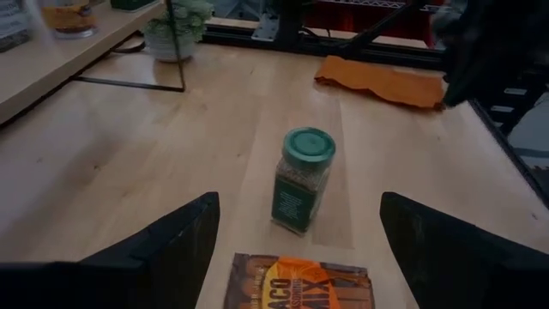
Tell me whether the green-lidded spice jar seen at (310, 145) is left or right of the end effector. Right.
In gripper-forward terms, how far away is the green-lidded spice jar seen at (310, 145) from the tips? Still 12.4 centimetres.
